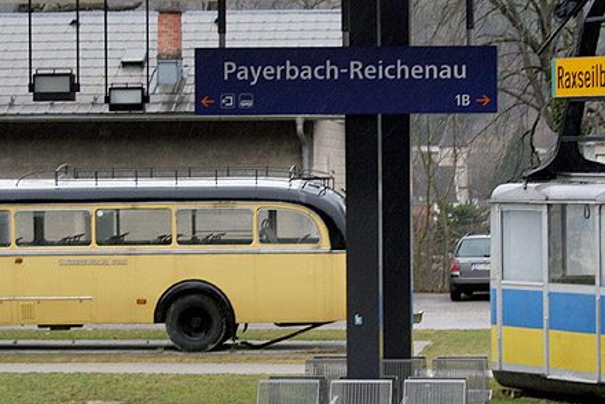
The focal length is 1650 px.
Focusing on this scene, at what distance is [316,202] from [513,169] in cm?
3250

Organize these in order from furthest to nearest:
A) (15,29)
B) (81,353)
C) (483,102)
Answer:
(15,29)
(81,353)
(483,102)

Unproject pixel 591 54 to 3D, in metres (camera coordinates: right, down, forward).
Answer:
(3.21, -1.64, 18.11)

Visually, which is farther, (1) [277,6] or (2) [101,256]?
(1) [277,6]

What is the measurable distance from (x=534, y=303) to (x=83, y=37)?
73.0ft

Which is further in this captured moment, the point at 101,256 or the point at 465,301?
the point at 465,301

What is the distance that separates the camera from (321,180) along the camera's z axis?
2772 centimetres

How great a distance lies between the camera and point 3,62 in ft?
123

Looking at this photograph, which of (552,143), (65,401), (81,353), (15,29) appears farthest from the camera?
(552,143)

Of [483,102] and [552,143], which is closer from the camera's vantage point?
[483,102]

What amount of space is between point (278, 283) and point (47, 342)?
4.61 m

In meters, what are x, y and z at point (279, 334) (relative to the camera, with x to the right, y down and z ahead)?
(-0.41, 2.42, 30.33)

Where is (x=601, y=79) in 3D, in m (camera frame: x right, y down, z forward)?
(2.94, -1.21, 16.11)

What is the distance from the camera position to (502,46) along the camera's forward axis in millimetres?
48954

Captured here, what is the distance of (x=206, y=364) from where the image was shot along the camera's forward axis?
24306mm

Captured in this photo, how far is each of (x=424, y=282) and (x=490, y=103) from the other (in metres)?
36.5

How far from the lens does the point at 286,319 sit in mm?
26935

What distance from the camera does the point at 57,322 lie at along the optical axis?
89.7ft

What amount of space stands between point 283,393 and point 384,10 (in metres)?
3.30

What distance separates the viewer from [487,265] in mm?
39139

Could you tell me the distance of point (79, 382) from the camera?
20.9 metres

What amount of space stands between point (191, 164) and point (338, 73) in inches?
999

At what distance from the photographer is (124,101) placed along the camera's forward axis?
12.8 m
